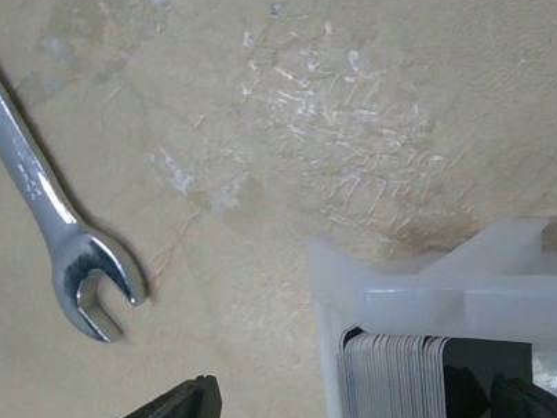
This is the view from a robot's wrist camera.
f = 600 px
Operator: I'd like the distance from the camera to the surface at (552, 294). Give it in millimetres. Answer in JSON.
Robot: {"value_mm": 94}
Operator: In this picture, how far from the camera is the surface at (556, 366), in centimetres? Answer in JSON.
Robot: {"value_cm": 16.6}
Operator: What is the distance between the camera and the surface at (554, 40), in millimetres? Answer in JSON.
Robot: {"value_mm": 156}
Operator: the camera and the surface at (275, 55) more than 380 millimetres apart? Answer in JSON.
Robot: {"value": false}
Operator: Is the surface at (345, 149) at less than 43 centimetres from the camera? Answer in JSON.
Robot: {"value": true}
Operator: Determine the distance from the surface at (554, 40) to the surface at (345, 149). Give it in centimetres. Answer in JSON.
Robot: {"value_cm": 7.0}
